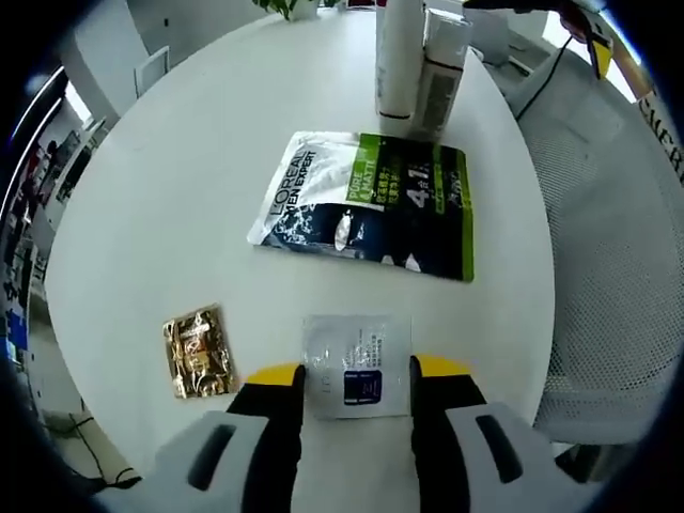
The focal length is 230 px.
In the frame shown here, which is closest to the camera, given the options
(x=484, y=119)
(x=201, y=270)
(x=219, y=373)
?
(x=219, y=373)

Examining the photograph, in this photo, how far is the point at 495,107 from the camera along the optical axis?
0.21 meters

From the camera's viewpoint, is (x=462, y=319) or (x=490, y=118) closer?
(x=462, y=319)

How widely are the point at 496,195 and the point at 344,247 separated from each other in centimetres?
13.8

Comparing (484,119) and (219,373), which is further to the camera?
(484,119)

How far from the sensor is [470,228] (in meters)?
0.15

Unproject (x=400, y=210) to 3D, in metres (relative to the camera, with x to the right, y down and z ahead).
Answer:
(0.036, -0.032, 0.151)

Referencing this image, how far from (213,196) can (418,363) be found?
0.20m

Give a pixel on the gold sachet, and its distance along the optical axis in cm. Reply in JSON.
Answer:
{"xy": [199, 352], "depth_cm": 12.6}

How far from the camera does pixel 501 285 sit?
5.22 inches

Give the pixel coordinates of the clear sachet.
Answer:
[356, 363]

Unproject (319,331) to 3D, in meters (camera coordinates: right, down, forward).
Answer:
(-0.017, 0.045, 0.130)

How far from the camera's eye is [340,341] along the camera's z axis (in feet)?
0.42

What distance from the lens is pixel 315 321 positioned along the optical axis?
0.13m

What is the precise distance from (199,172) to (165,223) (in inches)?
2.49

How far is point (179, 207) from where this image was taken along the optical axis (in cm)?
17.1

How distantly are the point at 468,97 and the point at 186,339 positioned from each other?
0.40m

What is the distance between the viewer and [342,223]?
5.92 inches

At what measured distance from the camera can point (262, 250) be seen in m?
0.15
